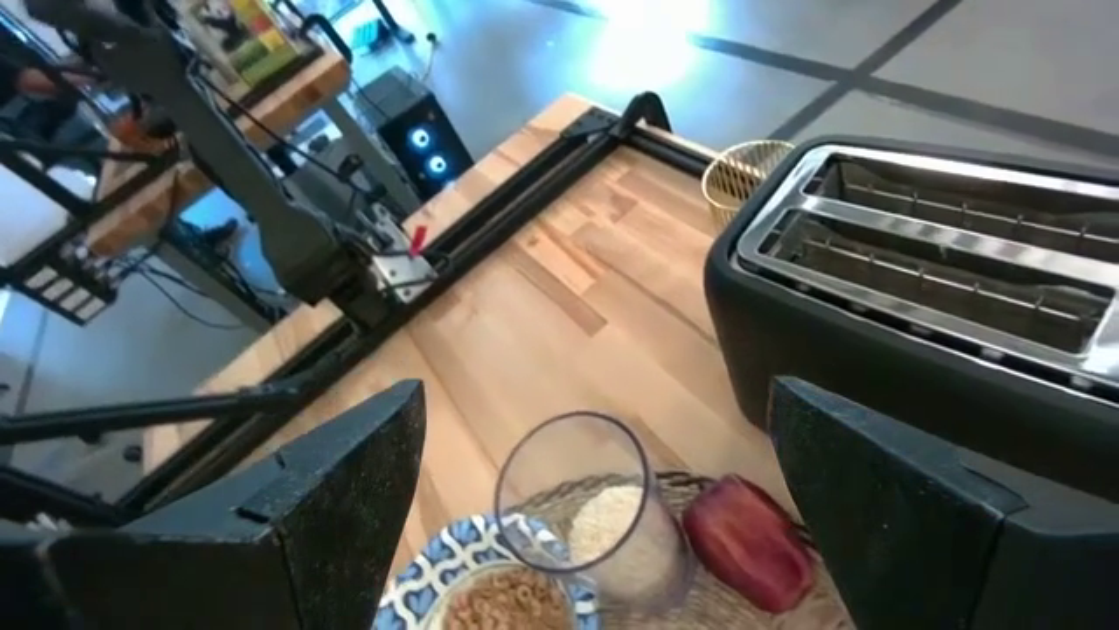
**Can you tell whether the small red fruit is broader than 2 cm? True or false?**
true

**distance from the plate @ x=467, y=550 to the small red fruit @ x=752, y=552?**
~21.1 cm

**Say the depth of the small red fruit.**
~32.9 cm

